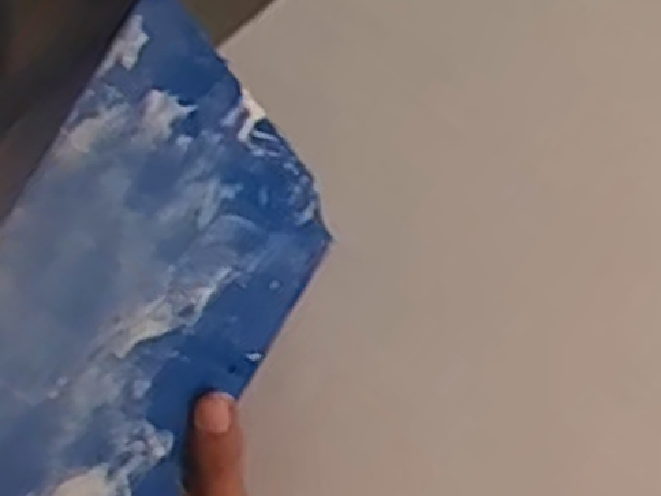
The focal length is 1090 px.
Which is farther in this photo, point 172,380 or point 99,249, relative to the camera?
point 172,380

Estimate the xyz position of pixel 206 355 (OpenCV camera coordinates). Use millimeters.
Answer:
(-53, 46, 460)

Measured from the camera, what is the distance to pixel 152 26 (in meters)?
0.39

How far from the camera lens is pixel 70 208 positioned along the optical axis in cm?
38.9

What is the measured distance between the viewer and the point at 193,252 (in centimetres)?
43.4

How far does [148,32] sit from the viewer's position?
38.8 cm

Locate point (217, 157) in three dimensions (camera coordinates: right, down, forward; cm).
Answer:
(-4.5, -3.6, 42.8)

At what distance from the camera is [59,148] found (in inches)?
15.02

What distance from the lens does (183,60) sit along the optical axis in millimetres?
401

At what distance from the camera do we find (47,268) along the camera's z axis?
15.30 inches

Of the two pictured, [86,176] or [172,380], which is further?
[172,380]

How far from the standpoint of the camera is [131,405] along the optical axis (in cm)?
44.0

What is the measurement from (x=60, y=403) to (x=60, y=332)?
0.102 feet

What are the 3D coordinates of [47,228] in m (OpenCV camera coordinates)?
(-0.101, -0.007, 0.383)

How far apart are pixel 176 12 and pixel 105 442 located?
0.571 feet

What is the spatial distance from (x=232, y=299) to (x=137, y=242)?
2.37 inches

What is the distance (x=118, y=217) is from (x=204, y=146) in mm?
45

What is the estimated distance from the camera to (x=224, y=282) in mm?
451

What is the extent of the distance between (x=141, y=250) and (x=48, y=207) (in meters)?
0.05

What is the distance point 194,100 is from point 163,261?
64mm

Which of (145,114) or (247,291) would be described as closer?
(145,114)
